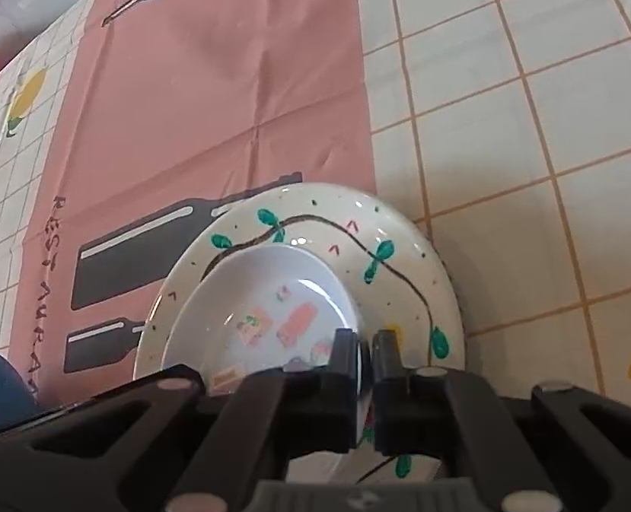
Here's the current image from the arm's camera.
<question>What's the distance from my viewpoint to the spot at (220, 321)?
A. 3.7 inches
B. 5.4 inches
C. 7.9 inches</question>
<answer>C</answer>
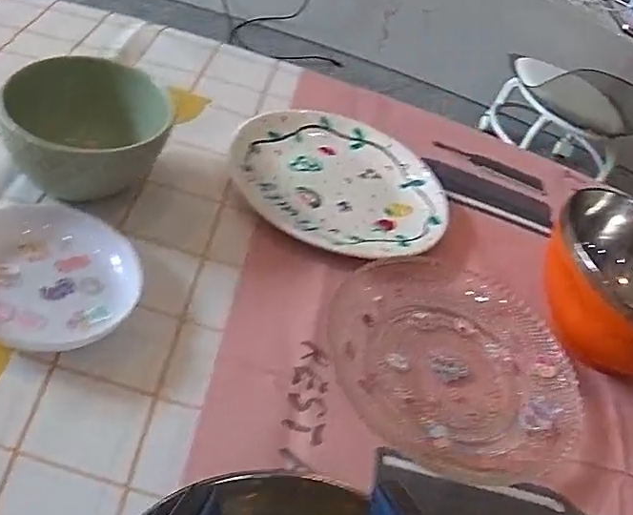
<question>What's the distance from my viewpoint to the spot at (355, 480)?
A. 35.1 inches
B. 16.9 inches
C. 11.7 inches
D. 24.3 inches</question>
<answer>C</answer>
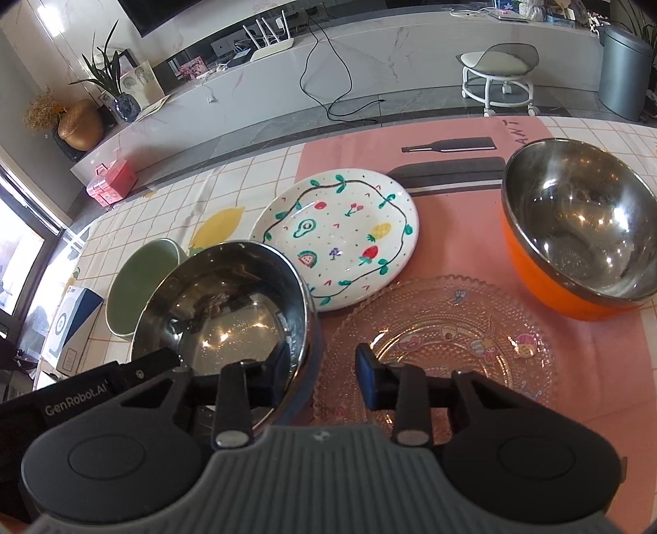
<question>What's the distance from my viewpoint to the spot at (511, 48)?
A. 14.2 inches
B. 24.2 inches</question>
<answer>B</answer>
